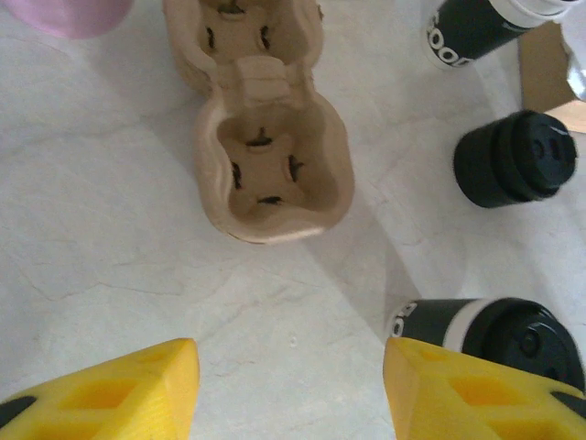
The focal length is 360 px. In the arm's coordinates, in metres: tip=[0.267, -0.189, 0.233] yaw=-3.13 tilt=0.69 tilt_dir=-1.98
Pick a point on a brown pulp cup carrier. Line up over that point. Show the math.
Brown pulp cup carrier: at (275, 166)
Going straight down, the gripper lands at: (204, 306)
Offset right in the image ≈ 0.047 m
Offset up in the image ≈ 0.109 m
Image right, in the arm's axes = (cos(yaw), sin(yaw)) = (cos(-3.13), sin(-3.13)) = (-1.000, -0.012)
Image up, in the arm's axes = (-sin(yaw), cos(yaw)) = (0.012, -1.000)
Move = offset right · image right + offset up · image up = 0.047 · (-1.000, -0.012) + 0.109 · (0.012, -1.000) = (-0.046, -0.110) m
Target = tip + move = (0.267, -0.189) + (-0.046, -0.110) = (0.221, -0.299) m
Length of the move = √((-0.046)² + (-0.110)²) = 0.119 m
Lined up to begin with (within 0.02 m)? 0.119 ≥ 0.02, so no
